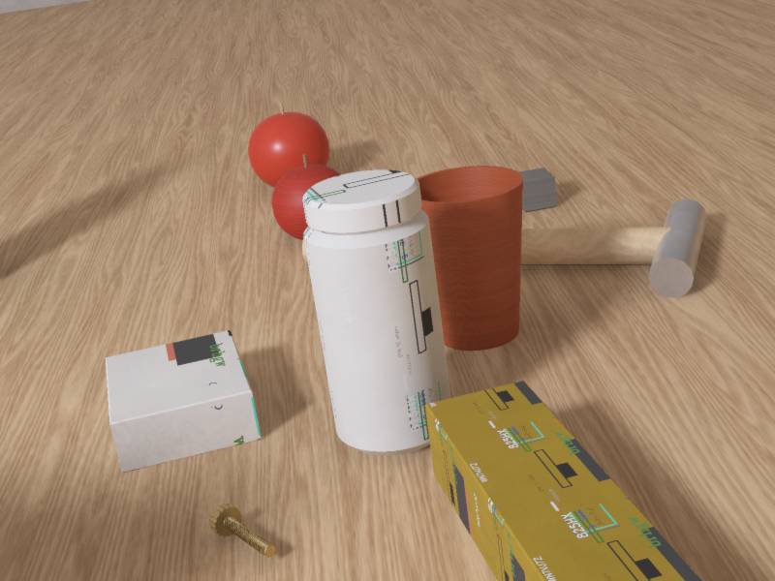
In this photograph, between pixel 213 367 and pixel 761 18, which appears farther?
pixel 761 18

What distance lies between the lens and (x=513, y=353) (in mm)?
653

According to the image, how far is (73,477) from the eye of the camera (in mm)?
586

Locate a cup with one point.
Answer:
[476, 252]

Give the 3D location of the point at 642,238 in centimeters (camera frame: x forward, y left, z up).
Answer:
(73.6, -16.6, 3.4)

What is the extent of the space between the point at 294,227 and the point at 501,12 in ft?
3.418

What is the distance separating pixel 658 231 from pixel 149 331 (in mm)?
342

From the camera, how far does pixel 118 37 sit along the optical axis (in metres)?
2.099

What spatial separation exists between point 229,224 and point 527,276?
302 mm

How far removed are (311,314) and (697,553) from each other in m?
0.349

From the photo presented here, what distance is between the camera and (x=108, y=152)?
1253mm

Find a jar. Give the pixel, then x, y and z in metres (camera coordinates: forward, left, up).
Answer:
(376, 308), at (0.528, 0.005, -0.008)

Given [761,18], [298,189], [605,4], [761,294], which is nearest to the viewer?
[761,294]

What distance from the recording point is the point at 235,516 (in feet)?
1.696

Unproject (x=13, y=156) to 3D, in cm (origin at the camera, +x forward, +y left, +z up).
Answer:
(129.6, 42.9, 15.4)

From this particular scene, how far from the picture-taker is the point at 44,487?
1.906 ft

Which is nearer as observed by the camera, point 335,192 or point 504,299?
point 335,192

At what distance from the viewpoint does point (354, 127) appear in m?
1.211

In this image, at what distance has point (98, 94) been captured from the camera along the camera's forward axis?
1.587m
